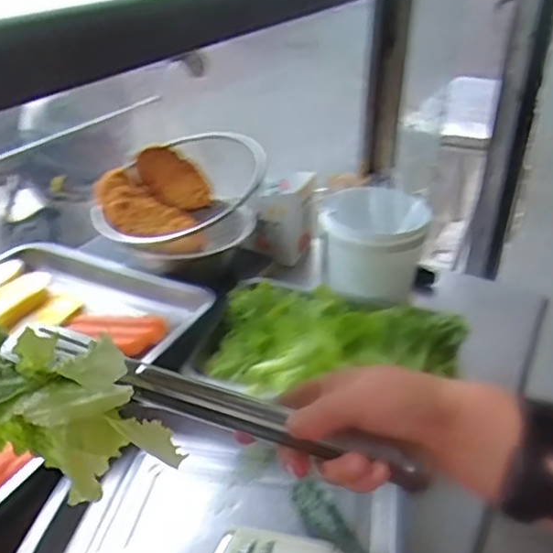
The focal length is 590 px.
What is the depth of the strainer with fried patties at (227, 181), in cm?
90.8
